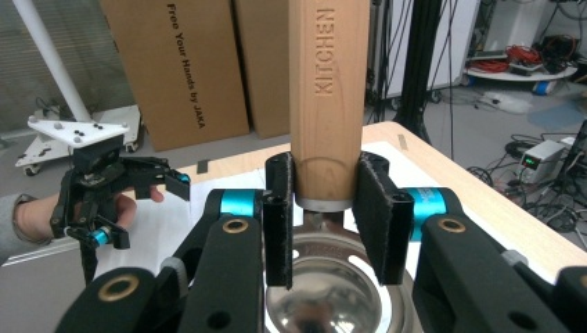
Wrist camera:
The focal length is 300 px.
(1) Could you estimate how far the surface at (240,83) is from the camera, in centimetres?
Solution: 188 centimetres from the camera.
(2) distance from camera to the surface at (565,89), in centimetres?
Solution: Around 230 centimetres.
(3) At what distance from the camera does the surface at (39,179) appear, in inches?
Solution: About 70 inches from the camera.
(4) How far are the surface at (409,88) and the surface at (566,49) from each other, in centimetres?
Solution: About 202 centimetres, straight-line.
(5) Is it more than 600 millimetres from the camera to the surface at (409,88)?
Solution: Yes
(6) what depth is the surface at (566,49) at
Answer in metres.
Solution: Roughly 2.36 metres.
